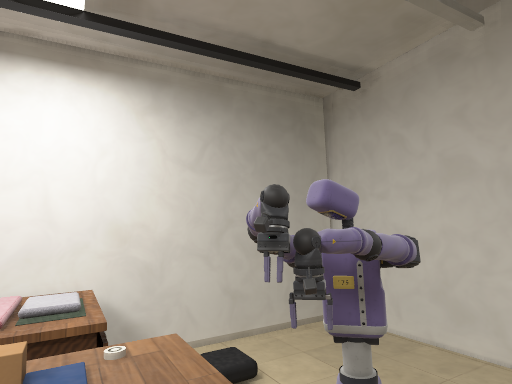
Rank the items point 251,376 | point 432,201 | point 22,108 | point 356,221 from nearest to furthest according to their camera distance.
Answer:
point 251,376 < point 22,108 < point 432,201 < point 356,221

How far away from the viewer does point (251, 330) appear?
4.125 m

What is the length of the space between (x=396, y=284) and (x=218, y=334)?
2201 millimetres

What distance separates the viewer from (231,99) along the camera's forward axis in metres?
4.374

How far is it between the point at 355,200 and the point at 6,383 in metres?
1.329

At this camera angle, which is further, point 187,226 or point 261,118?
point 261,118

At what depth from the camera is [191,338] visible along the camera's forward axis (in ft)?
12.318

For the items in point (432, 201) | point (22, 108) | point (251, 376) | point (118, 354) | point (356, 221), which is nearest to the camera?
point (118, 354)

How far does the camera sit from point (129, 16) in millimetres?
3072

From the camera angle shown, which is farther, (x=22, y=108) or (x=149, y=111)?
(x=149, y=111)

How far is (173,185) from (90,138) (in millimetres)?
990

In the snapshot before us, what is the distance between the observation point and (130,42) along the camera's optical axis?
137.31 inches

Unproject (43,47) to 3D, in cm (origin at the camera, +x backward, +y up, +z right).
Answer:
(-337.5, 146.7, -215.7)

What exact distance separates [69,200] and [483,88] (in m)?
4.195

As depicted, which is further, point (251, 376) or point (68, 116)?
point (68, 116)

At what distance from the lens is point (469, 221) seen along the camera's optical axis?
10.743 ft

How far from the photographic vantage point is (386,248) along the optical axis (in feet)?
2.931

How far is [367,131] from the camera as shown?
4.432 meters

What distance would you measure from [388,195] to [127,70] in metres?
3.420

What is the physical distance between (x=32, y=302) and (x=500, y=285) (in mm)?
3837

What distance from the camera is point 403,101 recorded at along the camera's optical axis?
396.1 centimetres

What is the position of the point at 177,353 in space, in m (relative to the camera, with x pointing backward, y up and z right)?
(-1.463, -0.711, -0.345)

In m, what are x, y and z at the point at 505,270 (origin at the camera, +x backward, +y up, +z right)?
(-2.995, -0.707, 2.247)
